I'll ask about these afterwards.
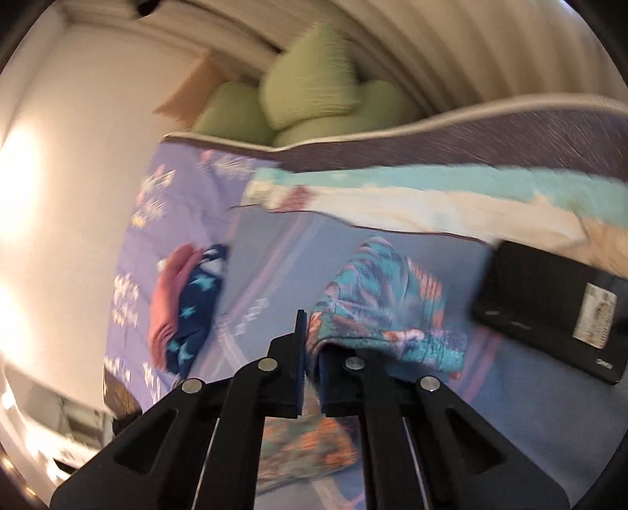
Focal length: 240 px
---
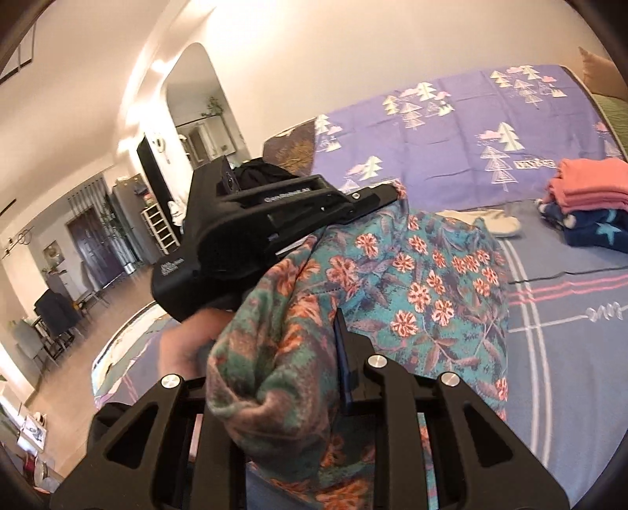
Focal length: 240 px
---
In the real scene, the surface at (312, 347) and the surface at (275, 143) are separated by 1.599 meters, point to point.
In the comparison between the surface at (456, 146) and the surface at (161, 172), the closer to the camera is the surface at (456, 146).
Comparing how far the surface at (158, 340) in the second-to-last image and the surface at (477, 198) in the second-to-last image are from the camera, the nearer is the surface at (477, 198) in the second-to-last image.
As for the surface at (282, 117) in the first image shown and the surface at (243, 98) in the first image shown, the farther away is the surface at (243, 98) in the first image shown.
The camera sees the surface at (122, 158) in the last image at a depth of 3.332 meters.
